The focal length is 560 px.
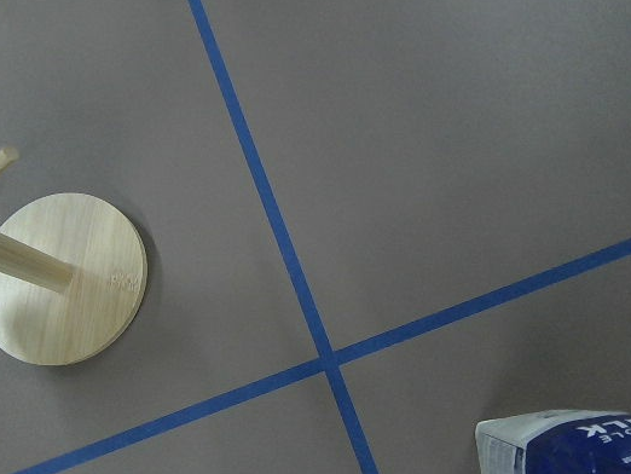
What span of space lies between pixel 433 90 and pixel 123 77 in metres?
0.248

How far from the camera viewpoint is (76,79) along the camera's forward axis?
0.461m

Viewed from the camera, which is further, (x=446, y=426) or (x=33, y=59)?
(x=33, y=59)

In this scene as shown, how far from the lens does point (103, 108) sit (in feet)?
1.482

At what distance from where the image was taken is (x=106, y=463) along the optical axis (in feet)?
1.241

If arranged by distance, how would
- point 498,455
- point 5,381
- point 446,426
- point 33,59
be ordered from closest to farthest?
point 498,455, point 446,426, point 5,381, point 33,59

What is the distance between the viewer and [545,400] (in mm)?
369

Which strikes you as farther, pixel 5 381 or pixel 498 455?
pixel 5 381

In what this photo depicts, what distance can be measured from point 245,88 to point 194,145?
2.43 inches

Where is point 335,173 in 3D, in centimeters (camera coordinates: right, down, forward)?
(1.5, -4.7, 42.2)

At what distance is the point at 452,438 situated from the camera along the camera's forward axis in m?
0.367

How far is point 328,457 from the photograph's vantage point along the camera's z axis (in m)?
0.369

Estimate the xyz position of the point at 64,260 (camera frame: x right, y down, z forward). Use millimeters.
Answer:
(-184, 17, 408)

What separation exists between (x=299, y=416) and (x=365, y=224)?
14.2cm

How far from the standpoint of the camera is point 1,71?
0.468 meters

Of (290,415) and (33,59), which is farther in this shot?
(33,59)

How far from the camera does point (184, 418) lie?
382 mm

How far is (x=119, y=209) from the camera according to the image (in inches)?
16.82

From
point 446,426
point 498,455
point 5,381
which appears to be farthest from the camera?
point 5,381

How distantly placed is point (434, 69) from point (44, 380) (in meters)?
0.371

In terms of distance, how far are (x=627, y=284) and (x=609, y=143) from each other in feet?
0.339

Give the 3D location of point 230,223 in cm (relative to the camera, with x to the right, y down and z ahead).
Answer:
(-6.4, -1.0, 41.8)

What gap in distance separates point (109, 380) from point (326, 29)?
0.316m
